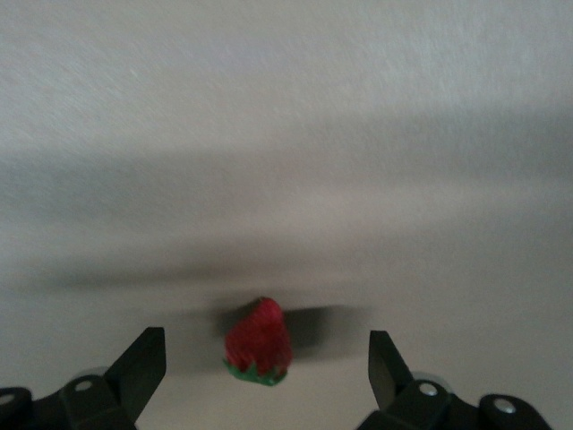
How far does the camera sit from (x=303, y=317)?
0.172 metres

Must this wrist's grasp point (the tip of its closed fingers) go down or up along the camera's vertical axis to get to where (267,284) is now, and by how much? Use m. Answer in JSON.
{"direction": "up", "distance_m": 0.031}

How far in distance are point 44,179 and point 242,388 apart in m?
0.138

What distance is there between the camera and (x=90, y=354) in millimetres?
173

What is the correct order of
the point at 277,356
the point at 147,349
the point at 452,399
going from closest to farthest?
the point at 452,399 < the point at 147,349 < the point at 277,356

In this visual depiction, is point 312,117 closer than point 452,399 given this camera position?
No

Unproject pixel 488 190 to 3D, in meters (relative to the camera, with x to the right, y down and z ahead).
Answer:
(0.092, -0.013, 0.159)

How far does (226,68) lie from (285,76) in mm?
24

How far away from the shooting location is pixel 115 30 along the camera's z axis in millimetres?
134

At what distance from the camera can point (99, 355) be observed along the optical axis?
0.569 feet

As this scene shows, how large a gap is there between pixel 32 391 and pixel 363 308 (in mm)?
175

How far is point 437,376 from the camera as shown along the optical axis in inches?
7.33

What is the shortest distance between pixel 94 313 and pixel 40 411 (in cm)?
7.1

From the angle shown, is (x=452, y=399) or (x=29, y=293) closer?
(x=452, y=399)

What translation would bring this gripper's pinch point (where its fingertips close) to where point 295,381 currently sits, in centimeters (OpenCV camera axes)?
(1.4, 2.3, 1.8)

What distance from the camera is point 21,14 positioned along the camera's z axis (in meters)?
0.132

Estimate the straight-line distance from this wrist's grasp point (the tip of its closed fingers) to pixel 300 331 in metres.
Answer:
0.020

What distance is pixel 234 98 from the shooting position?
0.143 m

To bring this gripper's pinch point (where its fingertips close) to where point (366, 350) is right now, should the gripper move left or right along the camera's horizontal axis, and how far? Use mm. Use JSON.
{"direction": "right", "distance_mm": 50}

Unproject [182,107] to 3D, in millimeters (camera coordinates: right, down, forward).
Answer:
(-44, -46, 143)

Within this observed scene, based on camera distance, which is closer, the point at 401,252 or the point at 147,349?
the point at 147,349

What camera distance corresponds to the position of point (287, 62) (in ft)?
0.459

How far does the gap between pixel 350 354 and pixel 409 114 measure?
121 millimetres

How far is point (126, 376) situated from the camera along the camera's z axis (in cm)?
11.6

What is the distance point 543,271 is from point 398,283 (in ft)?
0.240

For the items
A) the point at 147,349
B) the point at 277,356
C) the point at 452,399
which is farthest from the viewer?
the point at 277,356

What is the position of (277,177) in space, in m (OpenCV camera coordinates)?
(-0.005, -0.018, 0.153)
